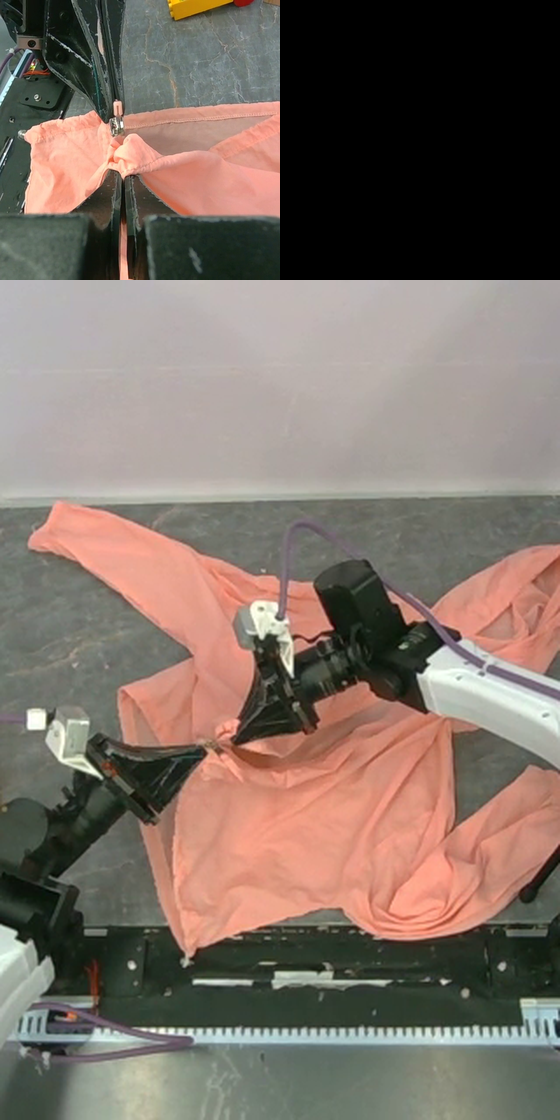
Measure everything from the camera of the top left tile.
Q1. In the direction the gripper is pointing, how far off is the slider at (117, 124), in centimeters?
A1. 2.8 cm along the approach axis.

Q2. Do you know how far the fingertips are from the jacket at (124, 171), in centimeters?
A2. About 2.5 cm from the jacket at (124, 171).

